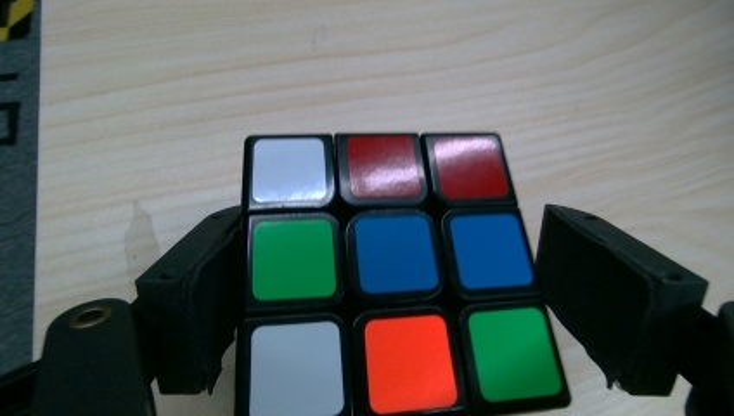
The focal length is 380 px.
Distance of the colour cube at [390, 279] from the lens? Round it.
about 7 centimeters

is pixel [103, 108] closer than 7 centimeters to the camera
Reply YES or NO.
NO

Need depth of pixel [260, 226] from the camera. Round it.
about 6 centimeters

Check if pixel [653, 101] is closer to camera than pixel [636, 252]. Reply YES or NO.
NO

Compute the depth of pixel [309, 267] in camera coordinates. Round it.
about 7 centimeters

Distance of pixel [653, 101] relative to pixel [523, 285]? Round it.
about 16 centimeters

